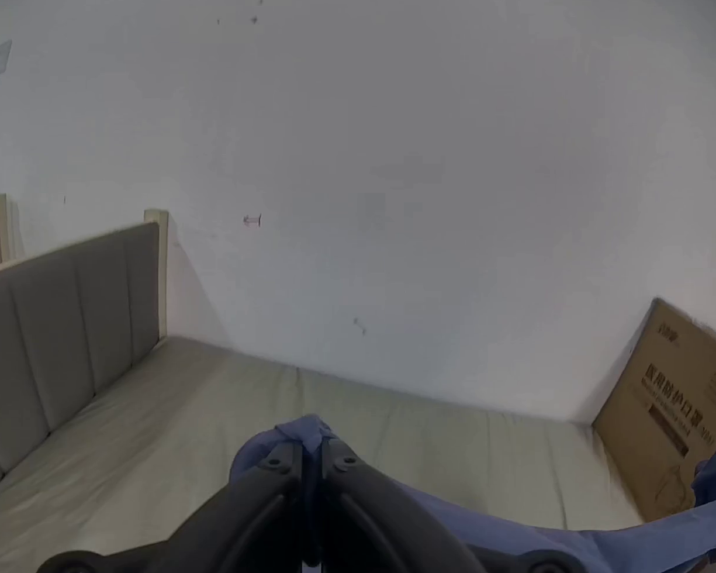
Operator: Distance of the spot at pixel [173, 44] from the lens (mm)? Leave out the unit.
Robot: 663
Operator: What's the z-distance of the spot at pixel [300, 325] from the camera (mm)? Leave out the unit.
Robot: 897
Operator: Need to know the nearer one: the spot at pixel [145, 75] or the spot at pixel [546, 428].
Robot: spot at pixel [145, 75]
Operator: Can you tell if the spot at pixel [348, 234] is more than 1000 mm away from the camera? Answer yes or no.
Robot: no
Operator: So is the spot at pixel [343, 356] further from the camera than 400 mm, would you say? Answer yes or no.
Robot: yes
